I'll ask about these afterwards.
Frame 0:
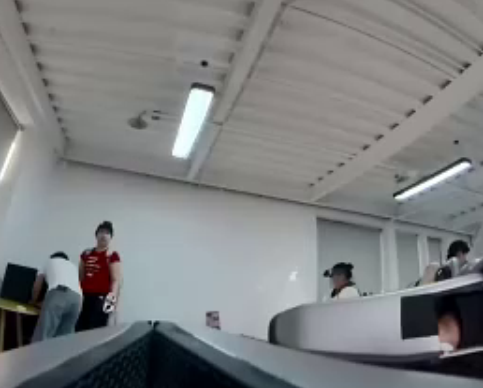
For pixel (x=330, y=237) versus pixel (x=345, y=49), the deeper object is pixel (x=330, y=237).
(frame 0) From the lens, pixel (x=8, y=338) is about 164 centimetres away.
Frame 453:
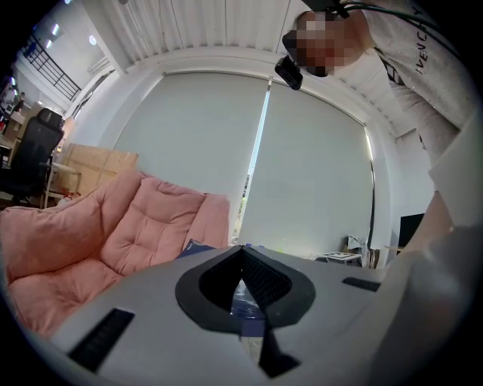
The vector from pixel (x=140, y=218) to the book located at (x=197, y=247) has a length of 38 centimetres.
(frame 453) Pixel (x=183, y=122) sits 97 centimetres from the camera.
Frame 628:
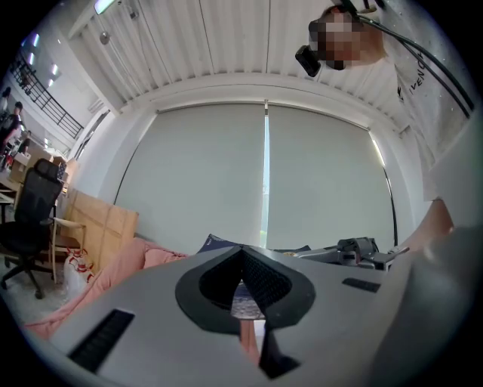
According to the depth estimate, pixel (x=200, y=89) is 115 centimetres from the camera.
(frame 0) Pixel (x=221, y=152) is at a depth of 354 centimetres.
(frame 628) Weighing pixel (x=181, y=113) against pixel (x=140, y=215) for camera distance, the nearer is pixel (x=140, y=215).
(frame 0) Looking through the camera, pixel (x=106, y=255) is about 242 centimetres away.
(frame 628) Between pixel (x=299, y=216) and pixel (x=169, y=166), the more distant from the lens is pixel (x=169, y=166).
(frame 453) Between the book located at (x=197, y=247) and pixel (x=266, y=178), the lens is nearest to the book located at (x=197, y=247).
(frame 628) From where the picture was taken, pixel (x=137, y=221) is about 62 centimetres away.
